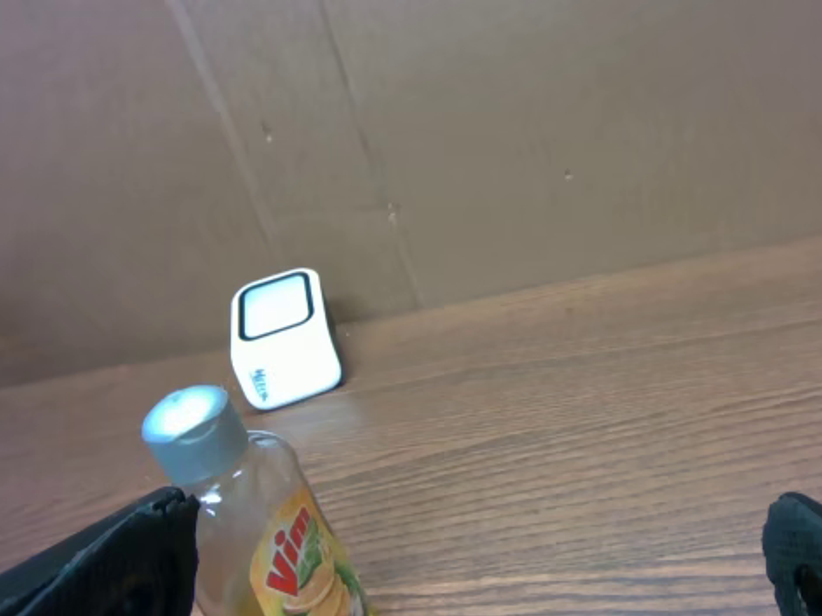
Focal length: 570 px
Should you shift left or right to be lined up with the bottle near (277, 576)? Left.
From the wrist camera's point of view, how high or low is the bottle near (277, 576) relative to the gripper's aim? Down by 11 cm.
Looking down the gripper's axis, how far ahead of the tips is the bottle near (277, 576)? 9 cm.
